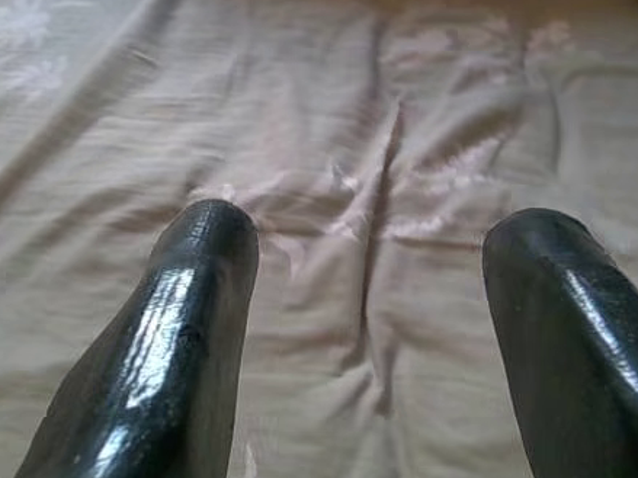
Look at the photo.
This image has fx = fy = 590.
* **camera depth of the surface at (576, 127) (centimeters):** 46
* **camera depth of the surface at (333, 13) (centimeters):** 56
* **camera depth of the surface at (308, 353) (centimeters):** 35
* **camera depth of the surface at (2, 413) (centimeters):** 33
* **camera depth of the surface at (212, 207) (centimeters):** 10
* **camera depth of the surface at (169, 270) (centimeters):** 8
